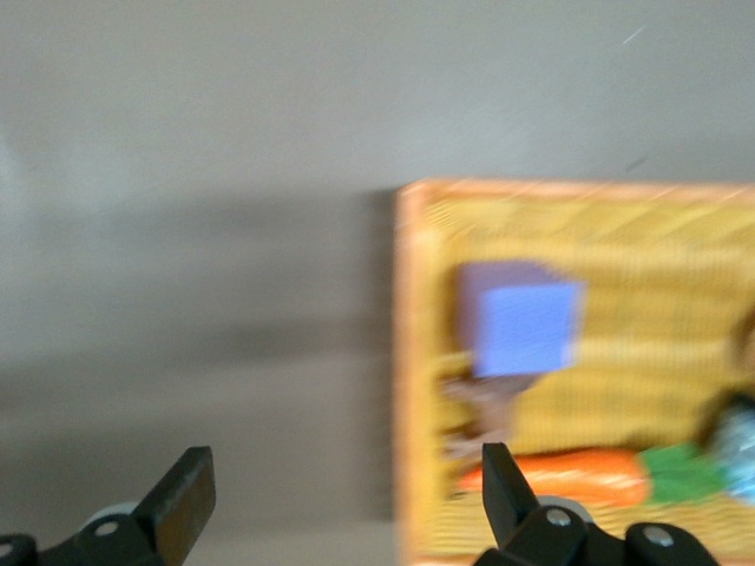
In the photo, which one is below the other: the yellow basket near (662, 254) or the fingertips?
In the photo, the fingertips are below the yellow basket near (662, 254).

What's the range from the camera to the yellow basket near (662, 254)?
It's about 35.3 centimeters away.

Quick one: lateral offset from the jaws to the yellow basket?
23.2 centimeters to the right, approximately.

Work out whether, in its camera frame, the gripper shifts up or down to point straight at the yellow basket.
Move the hand up.

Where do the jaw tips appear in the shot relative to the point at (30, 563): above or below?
The jaw tips appear above the point at (30, 563) in the shot.

